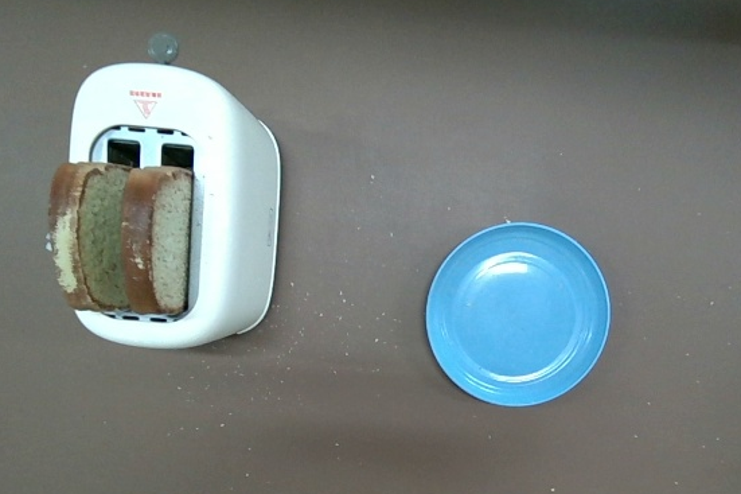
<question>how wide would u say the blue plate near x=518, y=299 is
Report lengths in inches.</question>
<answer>7.8 inches.</answer>
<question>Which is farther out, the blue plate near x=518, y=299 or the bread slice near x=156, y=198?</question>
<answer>The blue plate.</answer>
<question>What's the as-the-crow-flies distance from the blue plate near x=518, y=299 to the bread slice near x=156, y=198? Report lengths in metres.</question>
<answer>0.375 metres.</answer>
